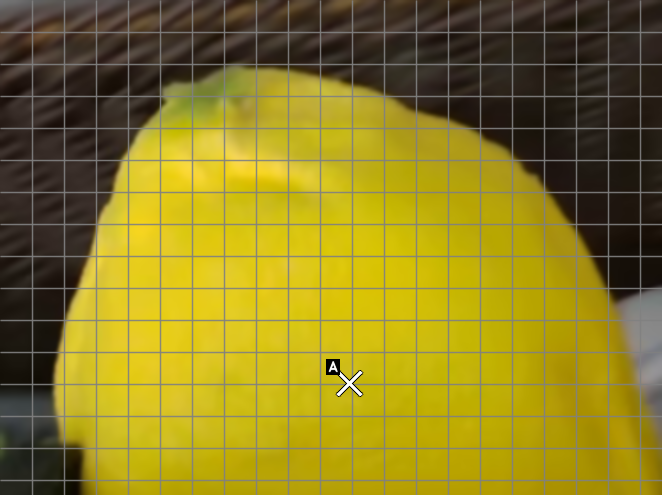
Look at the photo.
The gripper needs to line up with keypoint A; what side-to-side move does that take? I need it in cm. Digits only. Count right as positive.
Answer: -0.6
